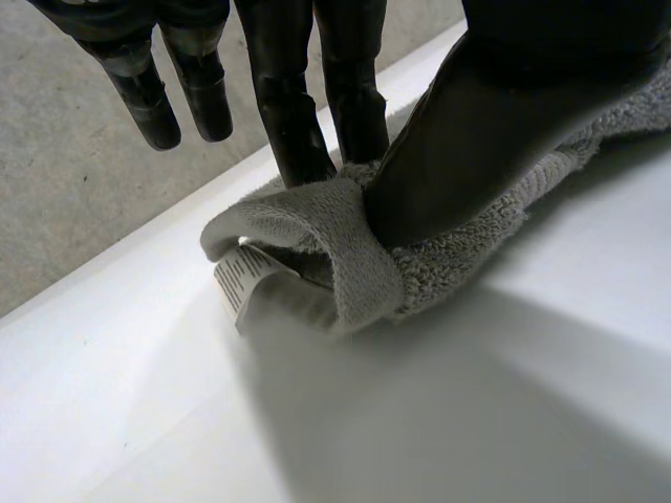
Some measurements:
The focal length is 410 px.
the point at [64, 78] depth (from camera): 56 centimeters
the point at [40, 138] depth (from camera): 56 centimeters
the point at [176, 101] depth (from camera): 62 centimeters
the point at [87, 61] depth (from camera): 56 centimeters
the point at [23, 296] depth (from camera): 59 centimeters
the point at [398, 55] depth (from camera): 77 centimeters
